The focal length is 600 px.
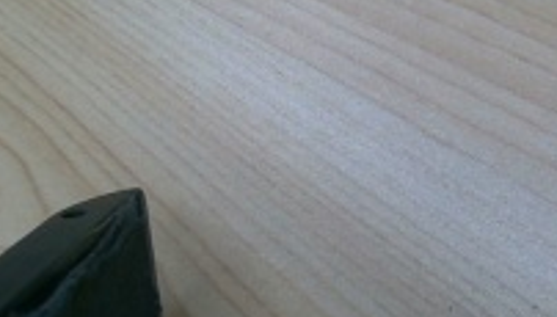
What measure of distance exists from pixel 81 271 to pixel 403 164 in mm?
59

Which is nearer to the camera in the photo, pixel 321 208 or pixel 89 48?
pixel 321 208

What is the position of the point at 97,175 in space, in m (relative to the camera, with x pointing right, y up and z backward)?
(-0.032, -0.003, -0.116)

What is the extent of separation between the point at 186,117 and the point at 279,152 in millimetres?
20

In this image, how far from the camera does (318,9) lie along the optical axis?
0.415ft

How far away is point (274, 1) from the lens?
129mm

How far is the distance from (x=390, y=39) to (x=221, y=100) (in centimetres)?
3.5

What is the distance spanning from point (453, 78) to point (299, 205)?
3.9cm

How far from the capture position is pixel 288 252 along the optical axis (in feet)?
0.336

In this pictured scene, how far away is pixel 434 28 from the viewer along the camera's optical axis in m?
0.120

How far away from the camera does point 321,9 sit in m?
0.126

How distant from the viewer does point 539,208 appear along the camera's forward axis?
9.8 cm

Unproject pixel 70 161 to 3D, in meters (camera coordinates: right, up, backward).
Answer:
(-0.037, -0.001, -0.118)

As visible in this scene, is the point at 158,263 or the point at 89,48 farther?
the point at 89,48

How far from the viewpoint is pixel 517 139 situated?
0.345ft

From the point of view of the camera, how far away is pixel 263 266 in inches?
4.02

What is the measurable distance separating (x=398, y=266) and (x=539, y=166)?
3.2cm

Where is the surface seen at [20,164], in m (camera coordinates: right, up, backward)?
(-0.046, -0.001, -0.119)

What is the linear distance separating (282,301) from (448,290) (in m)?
0.027

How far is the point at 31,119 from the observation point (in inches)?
4.85
